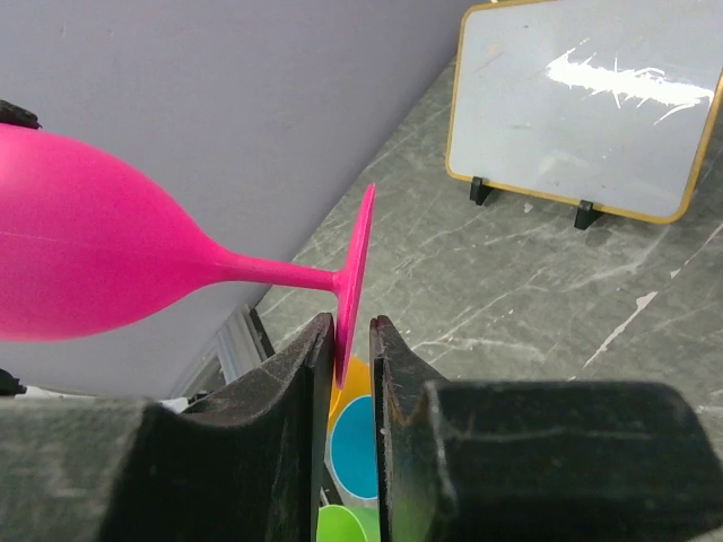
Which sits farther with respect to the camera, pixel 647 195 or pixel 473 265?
pixel 473 265

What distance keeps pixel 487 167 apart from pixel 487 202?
0.166 feet

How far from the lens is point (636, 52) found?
41.5cm

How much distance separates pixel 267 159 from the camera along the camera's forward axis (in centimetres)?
74.6

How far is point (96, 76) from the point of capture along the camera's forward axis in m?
0.57

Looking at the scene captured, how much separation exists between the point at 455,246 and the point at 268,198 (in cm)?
36.1

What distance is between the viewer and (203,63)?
0.62 meters

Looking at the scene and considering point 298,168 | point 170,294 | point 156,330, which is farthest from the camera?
point 156,330

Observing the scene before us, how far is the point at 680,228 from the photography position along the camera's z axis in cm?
43.3

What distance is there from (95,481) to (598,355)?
1.580ft

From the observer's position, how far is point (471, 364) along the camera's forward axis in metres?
0.52

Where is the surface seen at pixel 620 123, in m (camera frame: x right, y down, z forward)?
(0.249, -0.143, 0.436)

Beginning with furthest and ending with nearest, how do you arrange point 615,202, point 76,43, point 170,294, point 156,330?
point 156,330 > point 76,43 > point 615,202 > point 170,294

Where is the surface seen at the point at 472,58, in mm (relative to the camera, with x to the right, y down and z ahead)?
(129, -264, 555)

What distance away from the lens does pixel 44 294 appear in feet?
0.45

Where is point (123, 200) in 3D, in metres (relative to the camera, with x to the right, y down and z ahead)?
(-0.082, -0.023, 0.147)

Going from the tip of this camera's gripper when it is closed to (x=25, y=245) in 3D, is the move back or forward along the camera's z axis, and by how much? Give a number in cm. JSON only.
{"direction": "back", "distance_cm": 1.8}

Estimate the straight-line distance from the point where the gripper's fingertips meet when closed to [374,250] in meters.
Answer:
0.55

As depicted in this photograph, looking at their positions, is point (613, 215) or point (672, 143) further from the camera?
point (613, 215)

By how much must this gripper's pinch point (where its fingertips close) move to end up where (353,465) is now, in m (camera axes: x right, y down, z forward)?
(-0.012, 0.161, 0.249)

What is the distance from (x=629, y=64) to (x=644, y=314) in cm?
24.0

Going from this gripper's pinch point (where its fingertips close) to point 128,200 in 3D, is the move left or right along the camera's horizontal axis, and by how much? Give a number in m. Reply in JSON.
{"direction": "left", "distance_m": 0.078}

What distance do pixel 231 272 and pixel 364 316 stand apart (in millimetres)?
503

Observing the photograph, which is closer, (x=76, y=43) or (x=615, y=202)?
(x=615, y=202)

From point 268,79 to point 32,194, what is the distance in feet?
1.99

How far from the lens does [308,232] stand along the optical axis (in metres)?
0.87

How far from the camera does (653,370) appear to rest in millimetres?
403
